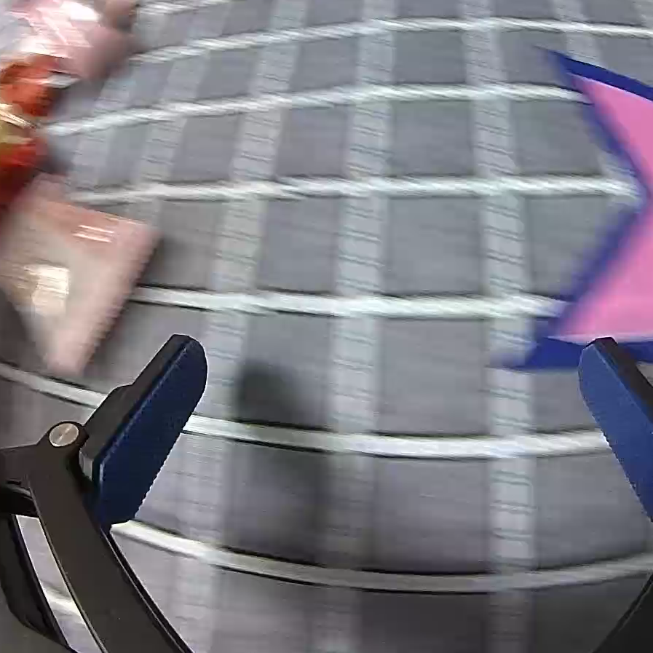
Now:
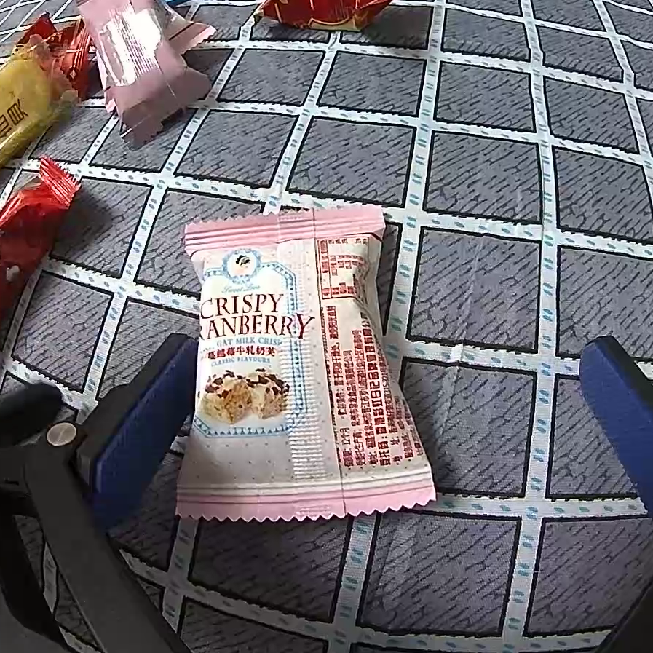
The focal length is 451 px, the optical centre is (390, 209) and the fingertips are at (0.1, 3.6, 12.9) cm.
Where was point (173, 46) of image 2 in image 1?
[103, 28]
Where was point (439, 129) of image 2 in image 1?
[299, 36]
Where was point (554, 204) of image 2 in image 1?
[390, 71]
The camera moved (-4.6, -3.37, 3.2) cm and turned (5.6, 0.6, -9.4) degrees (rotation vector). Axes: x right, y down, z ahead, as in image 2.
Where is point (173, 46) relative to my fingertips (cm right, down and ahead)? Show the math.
Match in image 1: (103, 28)
Lens distortion: too large to triangulate
Depth ≈ 15.0 cm
Right of the camera ≈ -8.3 cm
Down from the camera ≈ -6.2 cm
Offset = (right, down, depth) − fingertips = (-8.3, -6.2, 15.0) − (0.1, 3.6, 12.9) = (-8.4, -9.8, 2.1) cm
If I closed now, would that point be between the fingertips? no
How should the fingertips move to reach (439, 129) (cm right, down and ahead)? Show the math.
Match in image 1: (299, 36)
Lens distortion: large, but it has little effect on this depth
Corrected for the turn = (299, 36) rotated by (-5.6, -0.6, 9.4) degrees = (322, 72)
Disparity in x = 322 − 439 = -117 px
Pixels from centre = 322 − 390 = -68 px
Depth = (focal length × move right − pixels from centre × move ahead) / disparity = (451 × (-4.6) − (-68) × 3.2) / (-117) = (-2074.6 − (-217.6)) / (-117) = -1857 / (-117) = 15.9 cm
Right of the camera = (x − centre x) × depth / focal length = (439 − 390) × 15.9 / 451 = 1.7 cm
Down from the camera = (y − centre y) × depth / focal length = (129 − 209) × 15.9 / 451 = -2.8 cm
Offset = (right, down, depth) − fingertips = (1.7, -2.8, 15.9) − (0.1, 3.6, 12.9) = (1.6, -6.4, 3.0) cm
If I closed now, would that point be between the fingertips? no
